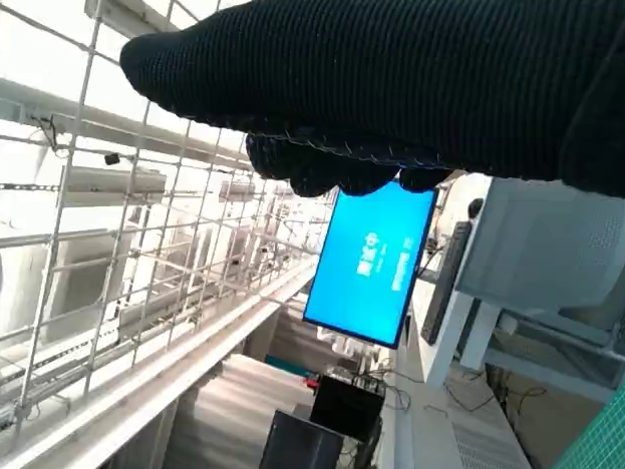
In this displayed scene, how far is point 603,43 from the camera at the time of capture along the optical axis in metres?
0.05

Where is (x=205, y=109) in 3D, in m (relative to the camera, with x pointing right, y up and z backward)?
(-0.020, 0.023, -0.074)

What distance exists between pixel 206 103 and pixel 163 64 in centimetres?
1.1

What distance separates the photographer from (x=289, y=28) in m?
0.06

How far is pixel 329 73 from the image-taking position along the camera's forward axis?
0.06 m

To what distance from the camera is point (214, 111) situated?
74mm

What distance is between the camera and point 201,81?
72mm

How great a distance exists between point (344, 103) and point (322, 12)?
14 mm

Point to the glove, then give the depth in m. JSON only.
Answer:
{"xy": [395, 84], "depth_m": 0.060}

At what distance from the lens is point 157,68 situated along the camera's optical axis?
0.07 meters

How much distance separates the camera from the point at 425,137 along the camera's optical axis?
0.206 ft

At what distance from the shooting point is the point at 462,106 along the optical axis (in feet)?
0.19

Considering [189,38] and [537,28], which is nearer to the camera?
[537,28]

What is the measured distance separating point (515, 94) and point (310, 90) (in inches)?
1.18

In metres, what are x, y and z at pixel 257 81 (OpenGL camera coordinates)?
(-0.009, 0.026, -0.068)
